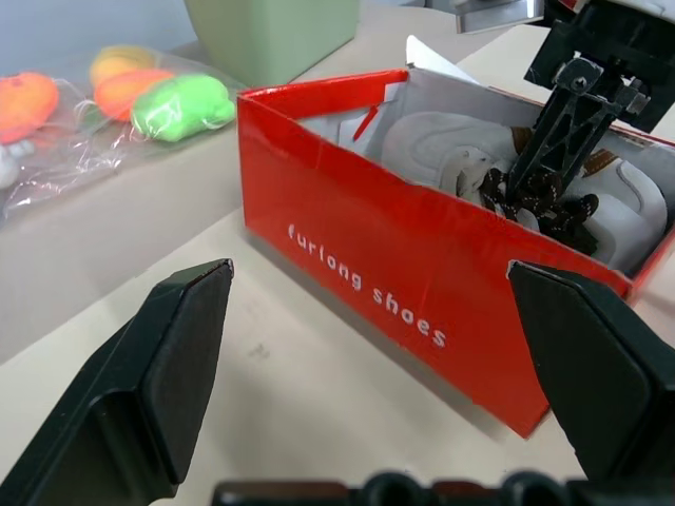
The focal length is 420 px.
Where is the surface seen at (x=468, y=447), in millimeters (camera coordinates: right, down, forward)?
(60, 88, 188)

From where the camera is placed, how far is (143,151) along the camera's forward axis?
385mm

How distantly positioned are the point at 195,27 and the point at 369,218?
1.430ft

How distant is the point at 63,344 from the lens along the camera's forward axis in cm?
22.9

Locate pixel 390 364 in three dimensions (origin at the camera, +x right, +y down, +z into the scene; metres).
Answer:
(0.029, 0.059, 0.221)

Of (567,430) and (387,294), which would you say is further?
(387,294)

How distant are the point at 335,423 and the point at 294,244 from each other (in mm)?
97

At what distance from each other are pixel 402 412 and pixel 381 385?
0.057 feet

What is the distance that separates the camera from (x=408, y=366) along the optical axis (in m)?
0.219

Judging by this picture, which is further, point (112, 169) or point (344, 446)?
point (112, 169)

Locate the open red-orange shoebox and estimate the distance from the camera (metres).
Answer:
[370, 269], 0.197 metres

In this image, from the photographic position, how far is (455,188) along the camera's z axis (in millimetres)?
236

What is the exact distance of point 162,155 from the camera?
386 millimetres

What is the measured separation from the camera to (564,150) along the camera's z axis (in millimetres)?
203

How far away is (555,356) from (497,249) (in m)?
0.062

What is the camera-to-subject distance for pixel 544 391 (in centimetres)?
8.6

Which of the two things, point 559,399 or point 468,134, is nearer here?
point 559,399

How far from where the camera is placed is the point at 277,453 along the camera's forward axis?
0.615 feet
